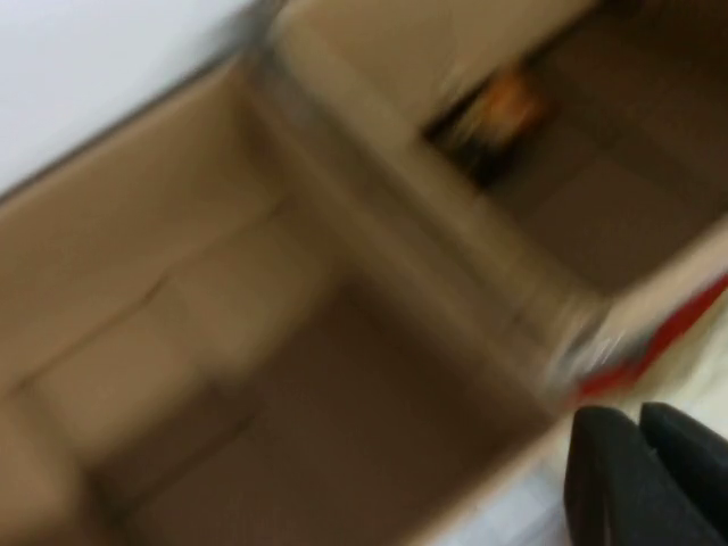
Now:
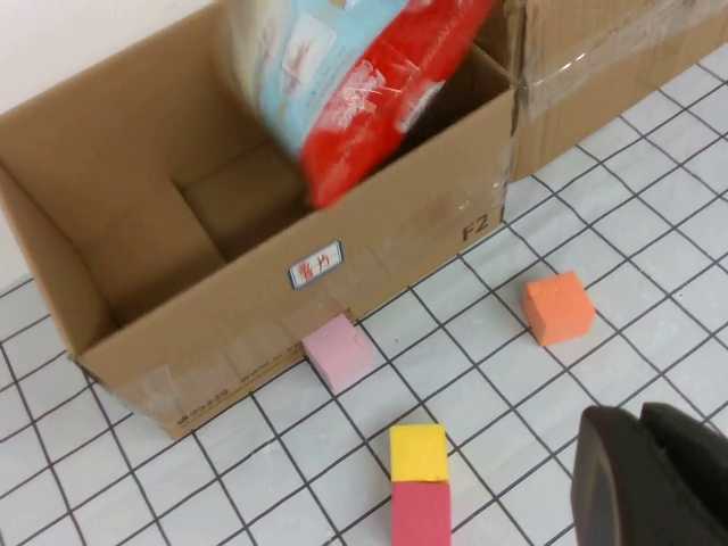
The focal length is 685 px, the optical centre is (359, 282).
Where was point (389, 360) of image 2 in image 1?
out of view
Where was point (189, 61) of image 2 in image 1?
[16, 235]
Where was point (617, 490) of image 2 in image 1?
on the gripper
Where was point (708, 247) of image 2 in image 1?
out of view
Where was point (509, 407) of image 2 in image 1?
out of view
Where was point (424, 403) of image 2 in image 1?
out of view
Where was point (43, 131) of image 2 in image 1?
out of view
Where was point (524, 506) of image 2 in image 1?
out of view
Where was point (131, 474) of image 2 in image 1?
out of view
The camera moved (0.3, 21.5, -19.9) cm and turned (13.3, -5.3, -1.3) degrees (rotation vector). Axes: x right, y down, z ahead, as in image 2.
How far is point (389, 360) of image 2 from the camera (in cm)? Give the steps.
In image 1: out of view, so can't triangulate
Depth by eye ≈ 51.4 cm
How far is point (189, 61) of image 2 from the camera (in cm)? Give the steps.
In image 1: (16, 235)
Lens distortion: small
Corrected for the turn = (16, 235) rotated by (-13.3, 5.3, 1.3) degrees = (89, 387)
Disparity in y = 387 - 61 = 326 px
Pixels from centre = 387 - 282 = 105 px
Depth = (focal length * move down - pixels from centre * move ahead) / disparity = (685 * 21.5 - 105 * (-19.9)) / 326 = (14727.5 - (-2089.5)) / 326 = 16817 / 326 = 51.6 cm
